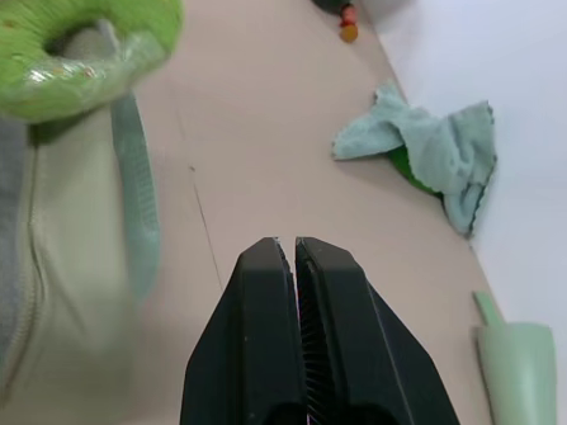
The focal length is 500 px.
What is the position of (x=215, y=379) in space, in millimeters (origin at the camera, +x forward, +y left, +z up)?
(65, 9, -22)

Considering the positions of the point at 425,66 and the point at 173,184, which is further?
the point at 425,66

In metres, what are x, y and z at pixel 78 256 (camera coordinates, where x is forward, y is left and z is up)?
(0.143, 0.061, -0.013)

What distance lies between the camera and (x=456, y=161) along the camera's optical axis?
60.3 cm

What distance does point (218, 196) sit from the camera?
40.0 centimetres

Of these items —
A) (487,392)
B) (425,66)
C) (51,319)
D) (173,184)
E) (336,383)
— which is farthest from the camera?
(425,66)

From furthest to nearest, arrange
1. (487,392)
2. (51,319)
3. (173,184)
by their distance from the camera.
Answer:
(487,392) > (173,184) > (51,319)

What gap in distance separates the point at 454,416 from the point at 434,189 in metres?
0.578

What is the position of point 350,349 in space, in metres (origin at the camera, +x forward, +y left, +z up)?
(0.067, -0.009, -0.018)

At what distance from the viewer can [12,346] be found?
0.445 ft

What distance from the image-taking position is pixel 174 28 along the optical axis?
168 millimetres

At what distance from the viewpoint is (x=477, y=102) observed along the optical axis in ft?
2.079

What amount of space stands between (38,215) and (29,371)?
4.7 centimetres

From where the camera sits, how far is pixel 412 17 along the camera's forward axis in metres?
0.696

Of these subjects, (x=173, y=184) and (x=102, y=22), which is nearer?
(x=102, y=22)

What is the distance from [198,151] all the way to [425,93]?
0.395 m

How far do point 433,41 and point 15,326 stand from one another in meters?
0.660

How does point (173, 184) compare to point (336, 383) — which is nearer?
point (336, 383)

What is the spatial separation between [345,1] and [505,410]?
514mm

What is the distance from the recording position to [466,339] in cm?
54.2

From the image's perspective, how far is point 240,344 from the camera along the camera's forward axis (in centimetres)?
6.7

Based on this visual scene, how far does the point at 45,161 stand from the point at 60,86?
0.089 ft

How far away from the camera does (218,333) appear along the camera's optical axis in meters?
0.073
